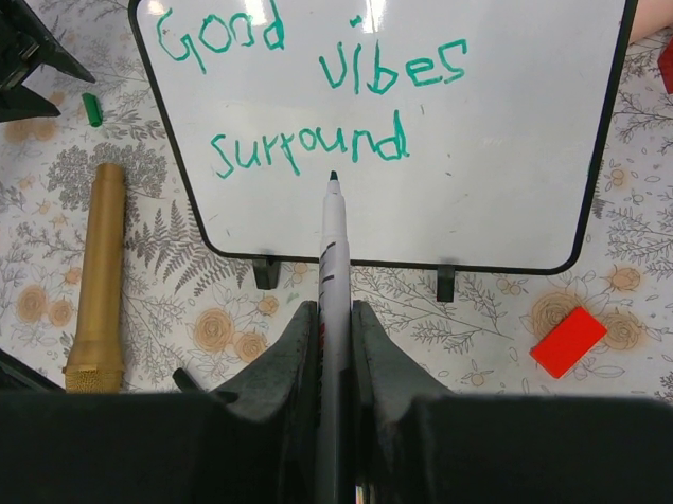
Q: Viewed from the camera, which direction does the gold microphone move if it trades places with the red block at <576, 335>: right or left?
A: Right.
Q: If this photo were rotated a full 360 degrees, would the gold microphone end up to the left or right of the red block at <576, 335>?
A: Left.
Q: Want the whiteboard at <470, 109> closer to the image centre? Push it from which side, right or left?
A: Right.
